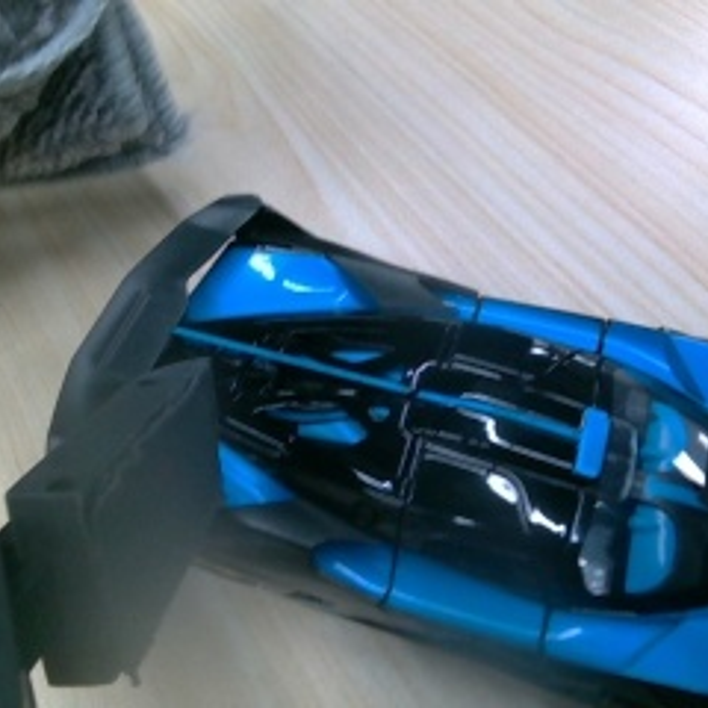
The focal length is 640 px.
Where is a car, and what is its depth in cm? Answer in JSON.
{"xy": [464, 432], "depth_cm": 9.9}
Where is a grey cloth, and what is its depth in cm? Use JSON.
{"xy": [57, 104], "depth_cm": 14.1}
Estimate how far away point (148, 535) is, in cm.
6.8
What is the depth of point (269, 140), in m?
0.186
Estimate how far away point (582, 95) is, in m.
0.190
